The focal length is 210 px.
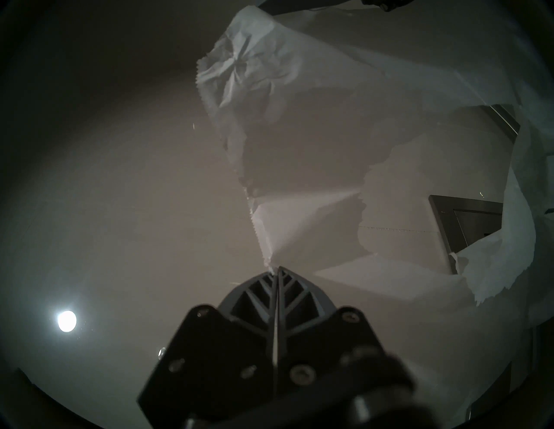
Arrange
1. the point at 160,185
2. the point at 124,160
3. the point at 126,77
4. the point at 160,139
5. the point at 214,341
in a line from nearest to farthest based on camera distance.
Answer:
the point at 214,341 → the point at 160,185 → the point at 124,160 → the point at 160,139 → the point at 126,77

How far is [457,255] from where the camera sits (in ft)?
0.700

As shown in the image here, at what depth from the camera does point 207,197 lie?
12.20 inches

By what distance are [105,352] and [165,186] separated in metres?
0.249

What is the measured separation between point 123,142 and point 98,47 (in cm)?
80.6

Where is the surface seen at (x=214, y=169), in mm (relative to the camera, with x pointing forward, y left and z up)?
(351, 105, 79)

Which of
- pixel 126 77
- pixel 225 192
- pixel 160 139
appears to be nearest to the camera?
pixel 225 192

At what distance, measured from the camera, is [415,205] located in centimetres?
27.1

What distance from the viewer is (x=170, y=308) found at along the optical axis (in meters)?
0.209

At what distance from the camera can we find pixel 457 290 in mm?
192

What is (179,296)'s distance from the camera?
0.217m

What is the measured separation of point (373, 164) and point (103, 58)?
4.054ft

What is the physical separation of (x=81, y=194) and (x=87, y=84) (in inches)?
38.14

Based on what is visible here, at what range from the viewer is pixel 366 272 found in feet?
0.722

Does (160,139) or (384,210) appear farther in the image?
(160,139)

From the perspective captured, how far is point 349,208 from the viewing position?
0.906 ft

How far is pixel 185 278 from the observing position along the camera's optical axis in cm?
23.0

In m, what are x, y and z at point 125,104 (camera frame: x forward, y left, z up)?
(0.628, 0.516, 0.382)

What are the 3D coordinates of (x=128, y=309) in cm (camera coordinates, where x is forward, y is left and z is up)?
(20.9, 16.4, -10.4)

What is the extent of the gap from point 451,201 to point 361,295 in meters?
0.194

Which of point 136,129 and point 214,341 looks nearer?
point 214,341

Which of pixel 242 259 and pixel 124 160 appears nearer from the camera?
pixel 242 259

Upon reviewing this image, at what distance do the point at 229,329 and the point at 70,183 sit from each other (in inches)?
21.09
